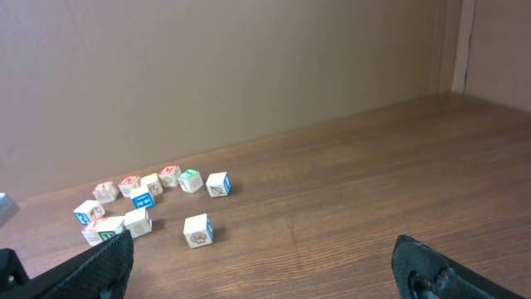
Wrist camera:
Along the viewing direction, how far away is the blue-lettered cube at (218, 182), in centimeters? 44.4 cm or so.
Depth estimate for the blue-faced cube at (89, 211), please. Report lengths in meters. Close to 0.454 m.
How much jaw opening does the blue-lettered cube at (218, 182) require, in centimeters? About 3.8 cm across.
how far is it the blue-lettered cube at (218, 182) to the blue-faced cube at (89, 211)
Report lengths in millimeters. 229 mm
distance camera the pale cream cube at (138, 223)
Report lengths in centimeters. I'd estimate 39.6 cm.
